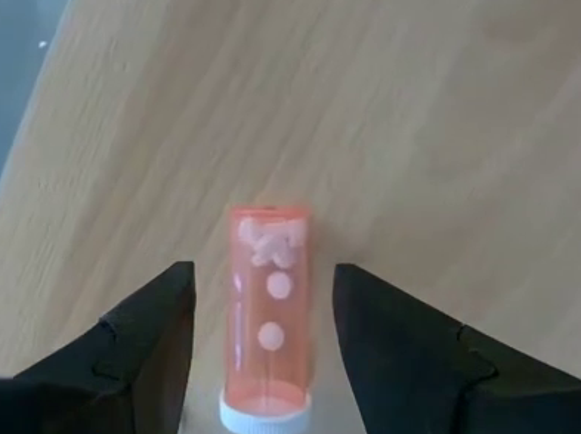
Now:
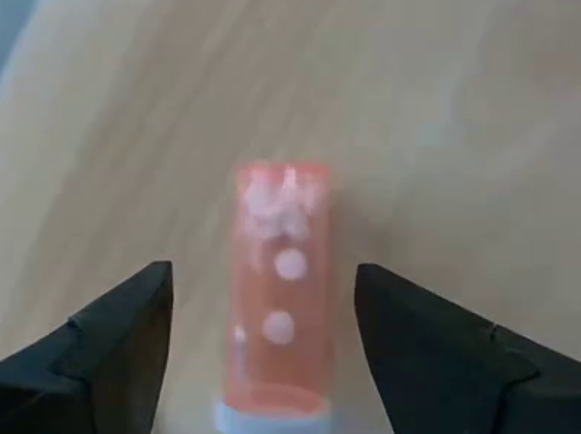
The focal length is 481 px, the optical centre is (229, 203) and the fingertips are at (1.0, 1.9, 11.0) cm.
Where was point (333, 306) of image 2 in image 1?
[315, 315]
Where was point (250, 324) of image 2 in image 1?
[246, 334]
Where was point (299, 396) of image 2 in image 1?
[287, 395]
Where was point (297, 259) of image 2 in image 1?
[284, 281]
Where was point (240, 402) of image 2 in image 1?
[239, 401]
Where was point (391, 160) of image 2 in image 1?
[363, 190]
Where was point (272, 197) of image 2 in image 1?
[261, 232]
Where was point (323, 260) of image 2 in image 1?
[304, 279]
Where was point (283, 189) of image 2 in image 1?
[270, 227]
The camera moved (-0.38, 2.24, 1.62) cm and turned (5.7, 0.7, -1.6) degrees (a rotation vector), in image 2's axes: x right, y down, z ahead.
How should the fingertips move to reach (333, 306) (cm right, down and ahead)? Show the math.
Same point in image 1: (315, 315)
Lens distortion: small
Without the rotation = (315, 315) rotated by (-5.7, -0.7, 1.6) degrees = (307, 369)
Shift in y = 369 - 306 = 63 px
Pixels from centre = 369 - 203 = 166 px
Depth = (focal length * move down - pixels from centre * move ahead) / shift = (481 * 2.24 - 166 * 1.62) / 63 = (1077.44 - 268.92) / 63 = 808.52 / 63 = 12.8 cm
Right of the camera = (x - centre x) * depth / focal length = (333 - 229) * 12.8 / 481 = 2.8 cm
Down from the camera = (y - centre y) * depth / focal length = (306 - 203) * 12.8 / 481 = 2.7 cm
From the fingertips = (right, down, depth) - fingertips = (2.8, 2.7, 12.8) - (1.0, 1.9, 11.0) = (1.8, 0.8, 1.8) cm
Between the fingers? no
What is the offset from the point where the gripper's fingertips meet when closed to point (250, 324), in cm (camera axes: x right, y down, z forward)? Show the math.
Same point in image 1: (246, 334)
Lens distortion: small
Without the rotation = (246, 334) rotated by (-5.7, -0.7, 1.6) degrees = (236, 387)
Shift in y = 387 - 324 = 63 px
Pixels from centre = 387 - 203 = 184 px
Depth = (focal length * move down - pixels from centre * move ahead) / shift = (481 * 2.24 - 184 * 1.62) / 63 = (1077.44 - 298.08) / 63 = 779.36 / 63 = 12.4 cm
Right of the camera = (x - centre x) * depth / focal length = (250 - 229) * 12.4 / 481 = 0.5 cm
Down from the camera = (y - centre y) * depth / focal length = (324 - 203) * 12.4 / 481 = 3.1 cm
From the fingertips = (right, down, depth) - fingertips = (0.5, 3.1, 12.4) - (1.0, 1.9, 11.0) = (-0.5, 1.2, 1.4) cm
Between the fingers? maybe
